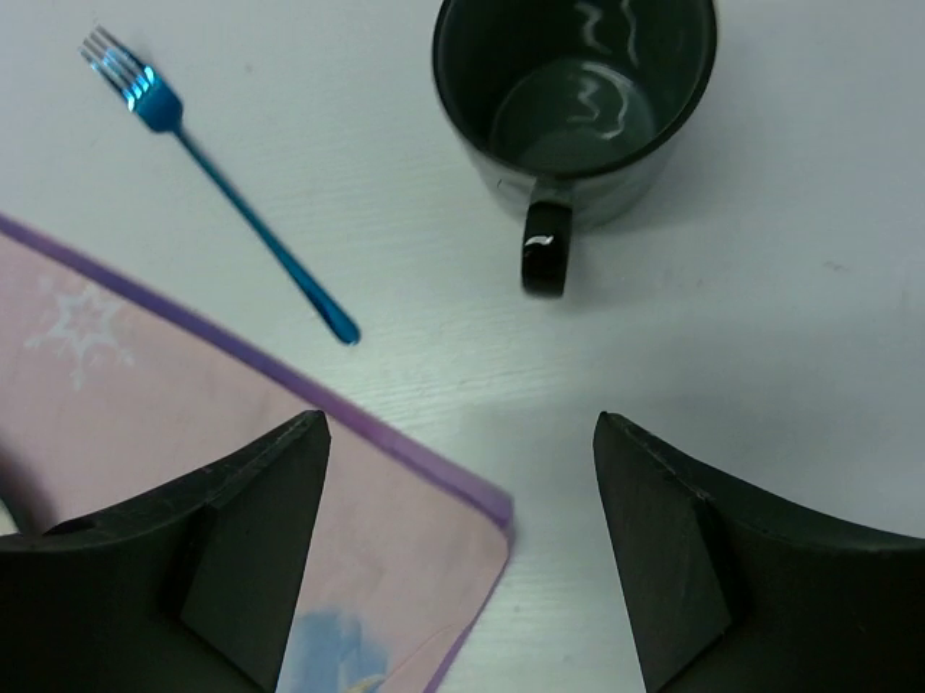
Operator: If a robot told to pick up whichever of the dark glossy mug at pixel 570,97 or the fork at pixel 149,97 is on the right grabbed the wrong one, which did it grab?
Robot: the fork
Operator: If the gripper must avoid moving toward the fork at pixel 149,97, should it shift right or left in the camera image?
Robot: right
